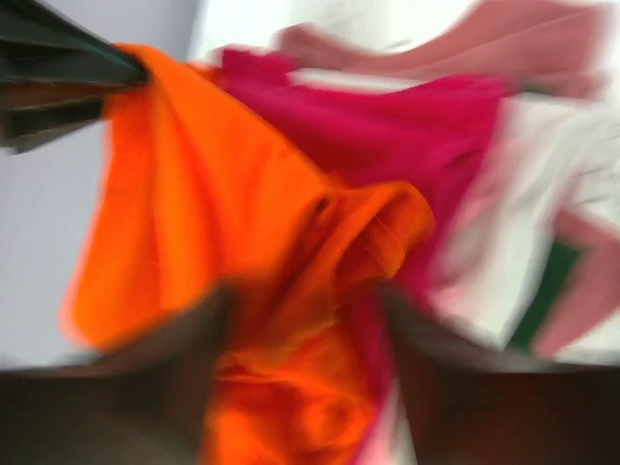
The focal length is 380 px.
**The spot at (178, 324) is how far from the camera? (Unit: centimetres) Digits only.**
9.8

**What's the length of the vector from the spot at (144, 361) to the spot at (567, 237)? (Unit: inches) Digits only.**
8.0

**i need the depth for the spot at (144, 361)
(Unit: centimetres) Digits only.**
7.1

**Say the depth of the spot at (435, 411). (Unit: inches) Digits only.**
2.7

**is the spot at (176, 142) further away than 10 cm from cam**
Yes

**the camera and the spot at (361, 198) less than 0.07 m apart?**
No

